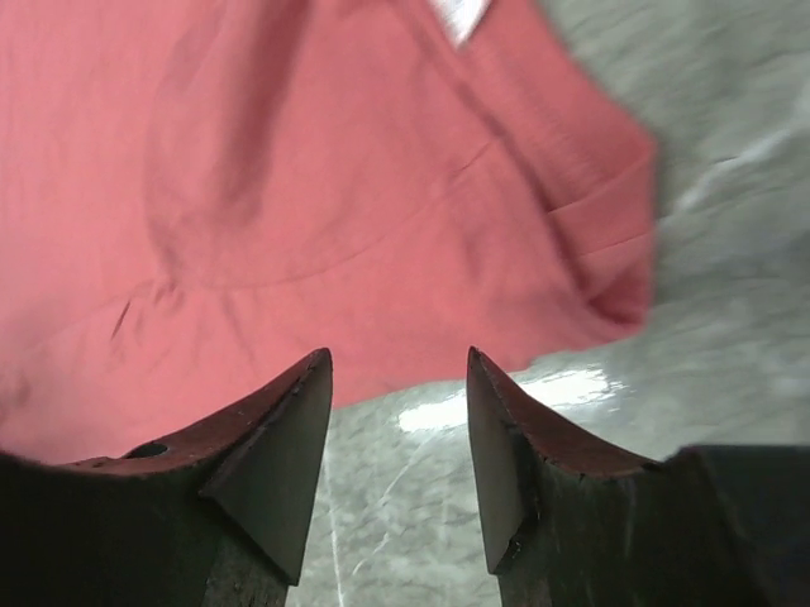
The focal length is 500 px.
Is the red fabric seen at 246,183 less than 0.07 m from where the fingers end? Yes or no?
No
